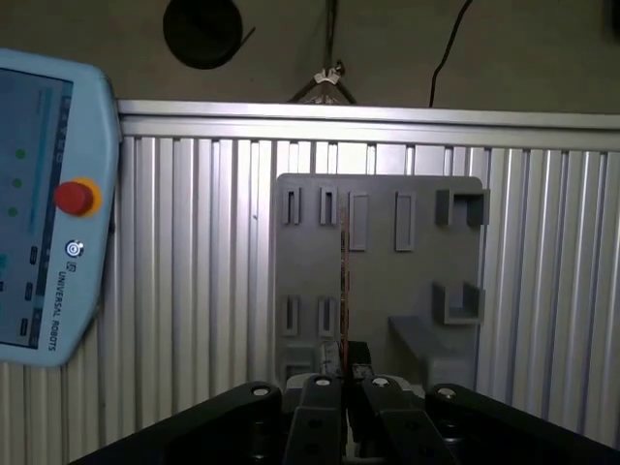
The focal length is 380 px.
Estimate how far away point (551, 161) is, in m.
0.386
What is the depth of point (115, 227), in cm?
39.0
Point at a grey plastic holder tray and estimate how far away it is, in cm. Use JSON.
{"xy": [417, 297], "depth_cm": 38.8}
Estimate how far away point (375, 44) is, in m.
1.145
